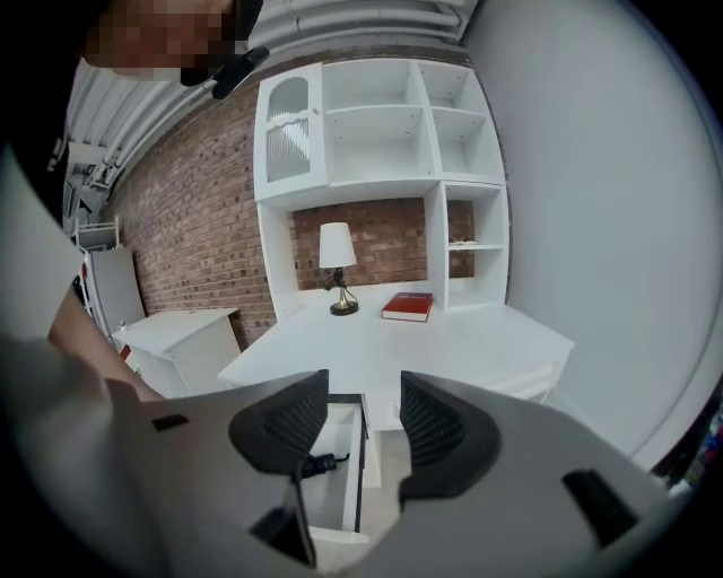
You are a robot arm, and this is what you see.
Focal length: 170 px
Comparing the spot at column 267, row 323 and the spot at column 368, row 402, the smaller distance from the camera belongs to the spot at column 368, row 402.
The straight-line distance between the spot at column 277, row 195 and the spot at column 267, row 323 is 846 mm.
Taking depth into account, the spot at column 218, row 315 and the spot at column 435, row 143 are 1487 mm apart.
